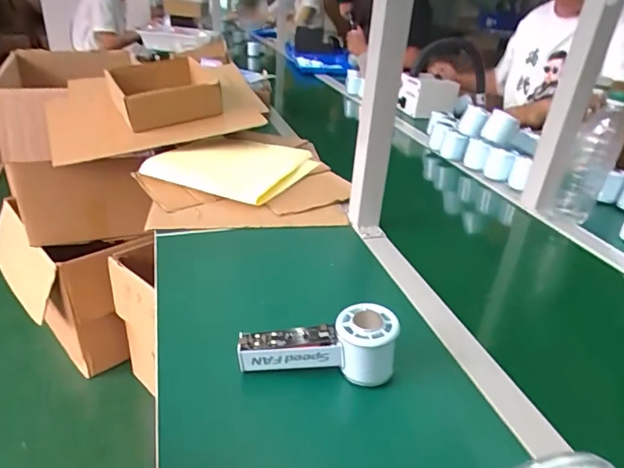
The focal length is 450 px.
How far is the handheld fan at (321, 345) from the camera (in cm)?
44.2
